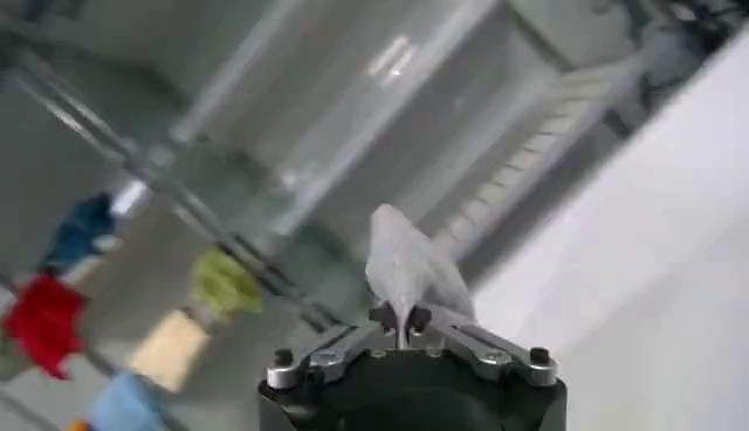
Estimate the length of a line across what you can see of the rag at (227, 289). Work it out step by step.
Real span ≈ 20.5 cm
Edge pixels: (194, 263), (255, 312)
Apparent span = √((255 − 194)² + (312 − 263)²) = 78 px
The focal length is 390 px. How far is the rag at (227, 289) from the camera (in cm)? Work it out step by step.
Distance = focal length × real span ÷ apparent span = 390 × 20.5 ÷ 78 = 102.5 cm
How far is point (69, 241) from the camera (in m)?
1.091
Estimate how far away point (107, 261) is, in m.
1.147
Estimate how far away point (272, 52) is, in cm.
102.4
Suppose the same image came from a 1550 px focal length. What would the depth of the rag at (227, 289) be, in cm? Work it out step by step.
Distance = focal length × real span ÷ apparent span = 1550 × 20.5 ÷ 78 = 407.4 cm
